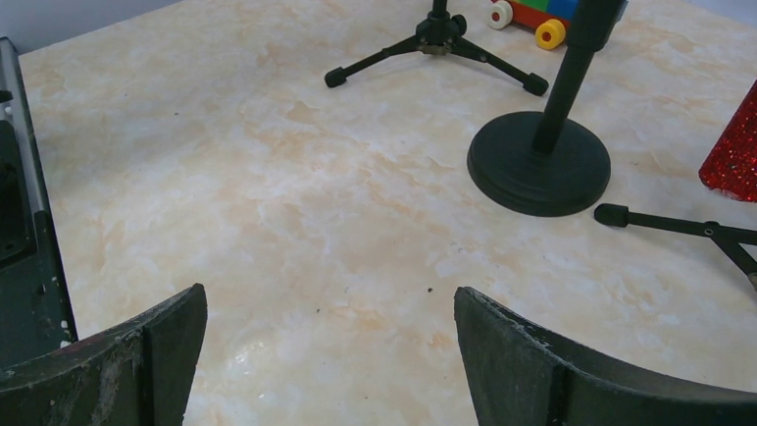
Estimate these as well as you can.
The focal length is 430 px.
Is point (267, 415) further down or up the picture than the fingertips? down
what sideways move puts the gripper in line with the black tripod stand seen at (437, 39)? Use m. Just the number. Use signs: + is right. 0.104
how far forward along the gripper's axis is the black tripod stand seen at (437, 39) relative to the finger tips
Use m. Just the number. 0.354
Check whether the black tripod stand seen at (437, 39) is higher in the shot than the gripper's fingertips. yes
